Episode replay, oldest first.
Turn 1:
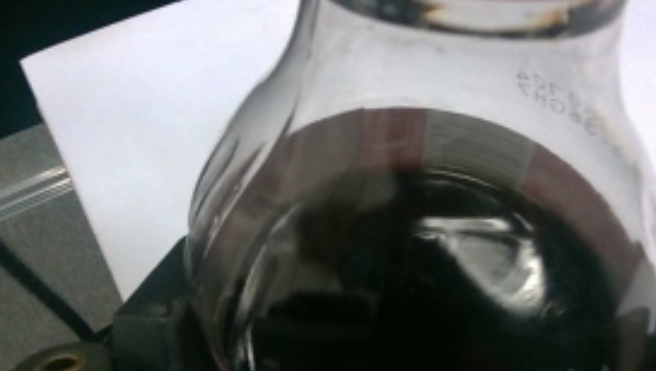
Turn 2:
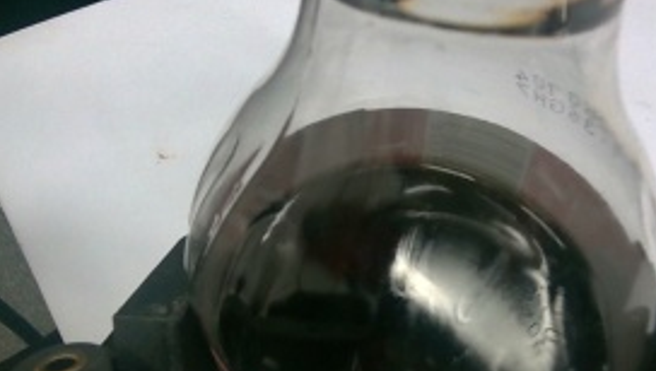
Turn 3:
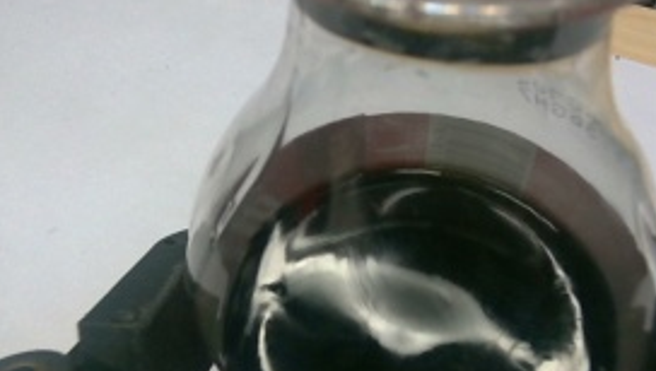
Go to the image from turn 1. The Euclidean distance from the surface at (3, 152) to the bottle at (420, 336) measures 1.543m.
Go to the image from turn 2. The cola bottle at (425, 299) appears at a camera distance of 0.064m.
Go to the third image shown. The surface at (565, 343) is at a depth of 0.065m.
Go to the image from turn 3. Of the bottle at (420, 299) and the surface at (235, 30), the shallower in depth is the bottle at (420, 299).
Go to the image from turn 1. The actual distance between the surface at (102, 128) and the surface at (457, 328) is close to 0.322m.
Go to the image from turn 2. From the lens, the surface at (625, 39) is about 0.335m away.
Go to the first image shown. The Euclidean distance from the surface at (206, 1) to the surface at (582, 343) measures 0.431m.
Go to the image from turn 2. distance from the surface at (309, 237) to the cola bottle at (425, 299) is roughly 0.017m
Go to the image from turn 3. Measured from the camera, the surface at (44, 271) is 0.201m away.
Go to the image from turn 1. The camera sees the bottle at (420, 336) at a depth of 0.067m.
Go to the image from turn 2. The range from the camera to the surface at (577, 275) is 0.067m.
